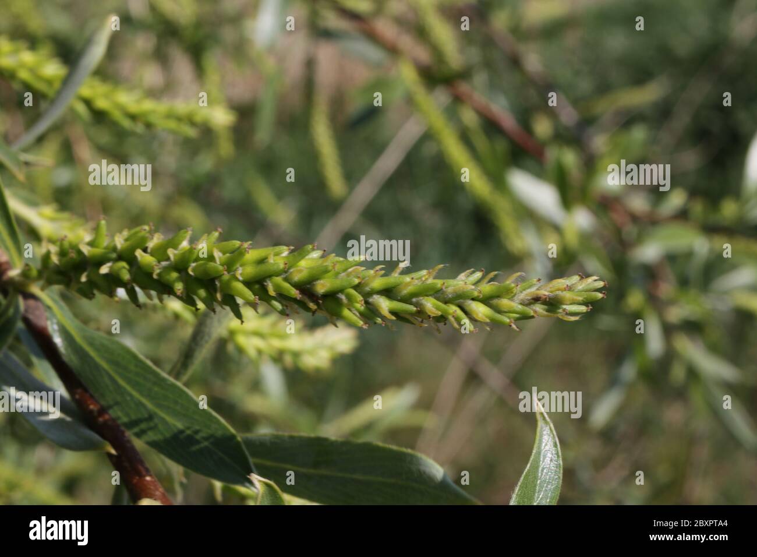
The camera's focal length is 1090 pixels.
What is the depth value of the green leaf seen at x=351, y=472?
11.3 centimeters from the camera.
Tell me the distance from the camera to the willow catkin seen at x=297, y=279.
Looks like 9.4 centimeters.
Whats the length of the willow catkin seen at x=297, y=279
I'd put the willow catkin seen at x=297, y=279 at 5.0 centimeters.
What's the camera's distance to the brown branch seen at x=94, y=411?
It's 11.0 centimeters away.
